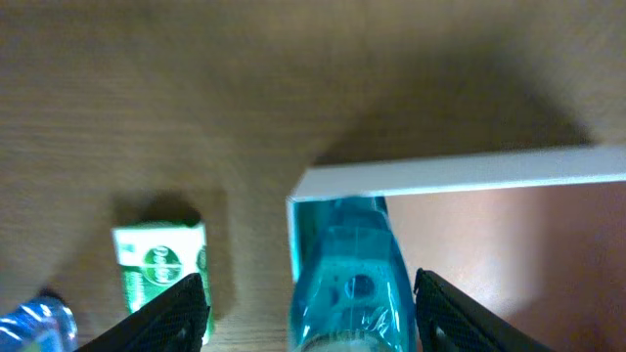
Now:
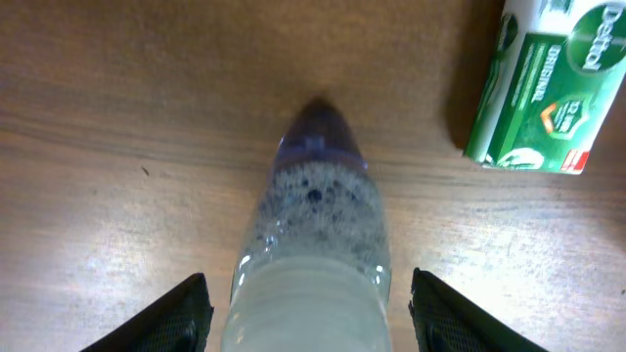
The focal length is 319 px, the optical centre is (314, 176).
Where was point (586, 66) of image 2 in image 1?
[160, 281]
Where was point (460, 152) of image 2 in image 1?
hidden
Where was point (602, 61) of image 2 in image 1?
[168, 277]
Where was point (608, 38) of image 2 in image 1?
[167, 265]
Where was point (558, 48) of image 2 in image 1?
[138, 272]
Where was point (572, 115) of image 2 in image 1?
hidden
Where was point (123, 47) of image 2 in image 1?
out of view
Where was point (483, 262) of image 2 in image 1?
out of view
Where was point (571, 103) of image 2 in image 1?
hidden
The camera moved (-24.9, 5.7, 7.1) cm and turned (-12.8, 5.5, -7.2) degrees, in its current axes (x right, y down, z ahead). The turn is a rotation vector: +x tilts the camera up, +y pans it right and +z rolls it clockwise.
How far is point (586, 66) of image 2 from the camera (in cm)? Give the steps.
In image 1: (160, 281)
Lens distortion: small
Corrected for the turn = (160, 281) rotated by (12.8, -5.5, 7.2) degrees = (120, 188)
Parallax in x = 120 − 586 = -466 px
Pixels from centre = 120 − 314 = -194 px
Depth = (focal length × move right − pixels from centre × move ahead) / parallax = (319 × (-24.9) − (-194) × 7.1) / (-466) = (-7943.1 − (-1377.4)) / (-466) = -6565.7 / (-466) = 14.1 cm
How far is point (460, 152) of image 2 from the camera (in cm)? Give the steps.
In image 1: hidden, so can't triangulate
Depth ≈ 18.4 cm
